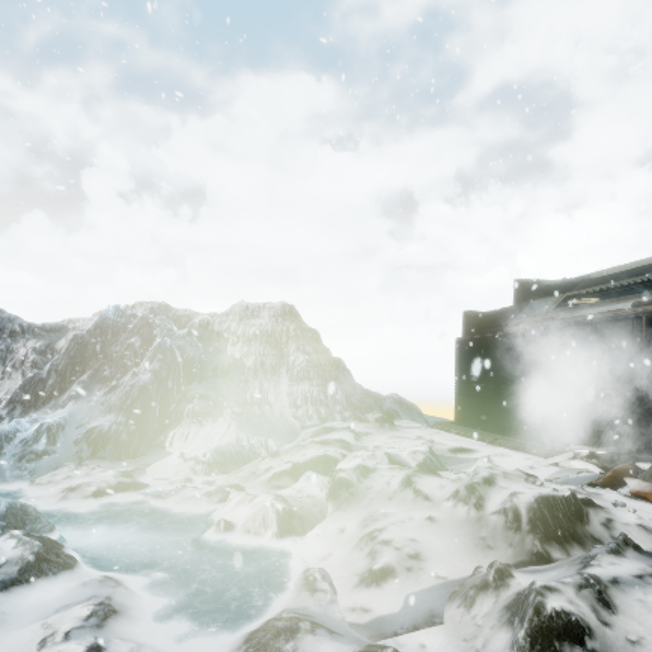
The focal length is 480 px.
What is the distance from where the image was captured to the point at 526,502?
234 inches

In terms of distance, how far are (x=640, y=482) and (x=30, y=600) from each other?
27.3 feet

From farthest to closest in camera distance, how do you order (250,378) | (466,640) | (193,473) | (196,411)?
(250,378) > (196,411) > (193,473) > (466,640)

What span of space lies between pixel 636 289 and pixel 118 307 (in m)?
18.3

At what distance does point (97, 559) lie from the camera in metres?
7.00

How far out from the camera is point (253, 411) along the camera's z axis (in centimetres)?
1630

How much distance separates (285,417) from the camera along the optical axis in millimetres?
16358

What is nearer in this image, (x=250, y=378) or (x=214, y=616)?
(x=214, y=616)

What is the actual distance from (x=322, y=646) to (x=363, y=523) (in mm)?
3000

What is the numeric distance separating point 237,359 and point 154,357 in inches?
131

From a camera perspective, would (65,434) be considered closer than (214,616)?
No

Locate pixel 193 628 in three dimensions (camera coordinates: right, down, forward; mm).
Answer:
(-1482, 3394, 5017)

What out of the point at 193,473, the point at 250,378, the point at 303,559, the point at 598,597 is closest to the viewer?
the point at 598,597

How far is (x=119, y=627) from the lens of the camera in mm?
4718

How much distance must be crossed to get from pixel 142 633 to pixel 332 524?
347cm

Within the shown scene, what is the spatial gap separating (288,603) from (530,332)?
360 inches

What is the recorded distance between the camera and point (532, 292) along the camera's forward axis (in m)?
16.6

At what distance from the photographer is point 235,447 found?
13.0m

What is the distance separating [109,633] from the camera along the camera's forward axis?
4533 mm

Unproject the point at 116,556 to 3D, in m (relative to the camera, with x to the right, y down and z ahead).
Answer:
(-3.37, 3.73, 7.26)

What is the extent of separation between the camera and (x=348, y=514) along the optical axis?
7.67m

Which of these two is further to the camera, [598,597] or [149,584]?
[149,584]

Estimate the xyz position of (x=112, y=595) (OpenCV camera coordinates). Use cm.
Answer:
(-252, 319, 529)
